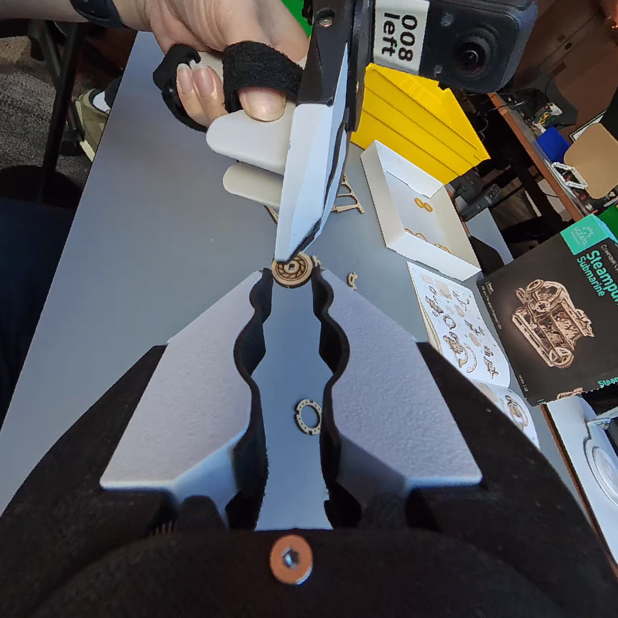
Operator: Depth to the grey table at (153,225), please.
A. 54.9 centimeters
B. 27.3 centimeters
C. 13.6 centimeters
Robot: B
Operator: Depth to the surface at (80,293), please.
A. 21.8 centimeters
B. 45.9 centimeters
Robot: A
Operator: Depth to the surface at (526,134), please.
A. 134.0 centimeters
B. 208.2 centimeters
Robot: B
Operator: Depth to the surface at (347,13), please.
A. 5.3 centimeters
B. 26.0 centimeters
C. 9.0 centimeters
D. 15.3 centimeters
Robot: D
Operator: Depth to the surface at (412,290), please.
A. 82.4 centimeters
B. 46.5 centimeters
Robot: B
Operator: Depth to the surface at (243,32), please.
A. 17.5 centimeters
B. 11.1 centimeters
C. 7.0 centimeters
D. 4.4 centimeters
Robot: A
